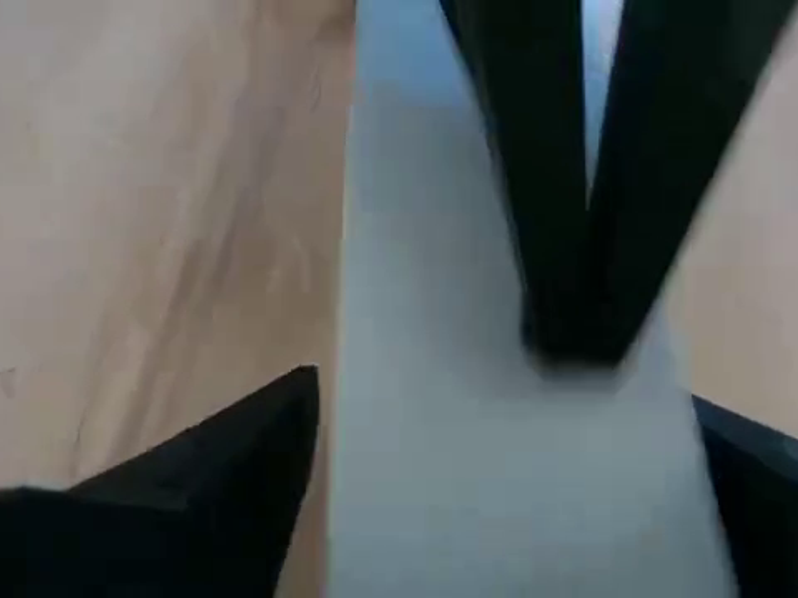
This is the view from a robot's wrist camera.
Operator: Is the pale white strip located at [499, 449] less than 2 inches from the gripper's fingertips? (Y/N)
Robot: Y.
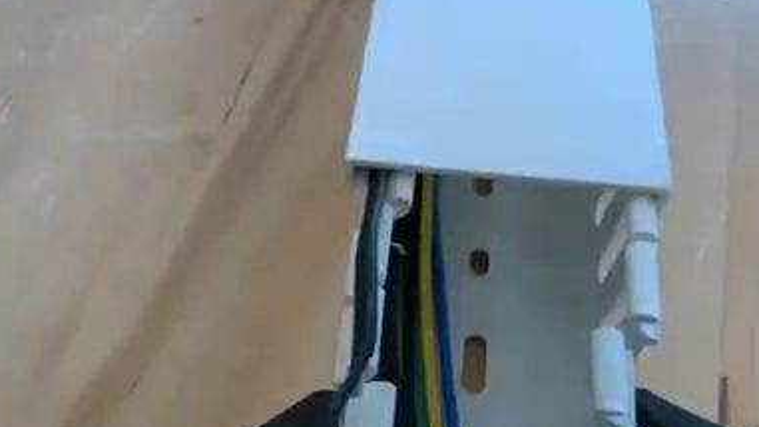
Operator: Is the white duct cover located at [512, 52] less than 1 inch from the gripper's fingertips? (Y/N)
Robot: N.
